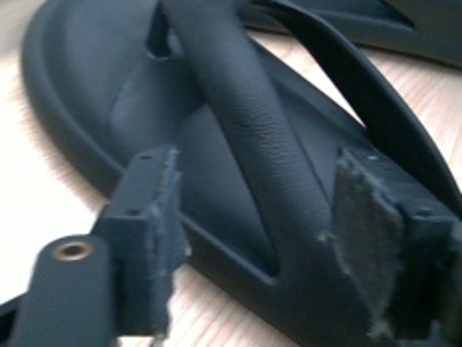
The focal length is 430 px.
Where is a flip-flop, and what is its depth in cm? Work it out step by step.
Pixel: (147, 70)
Opposite edges: (195, 266), (364, 58)
Size in the image = √((364 - 195)² + (266 - 58)²) = 268 px
Actual size ≈ 11.4 cm
Distance = focal length × actual size / size in the image = 430 × 11.4 / 268 = 18.3 cm
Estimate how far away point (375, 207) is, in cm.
8.3
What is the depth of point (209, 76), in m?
0.158
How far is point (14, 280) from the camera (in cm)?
15.7
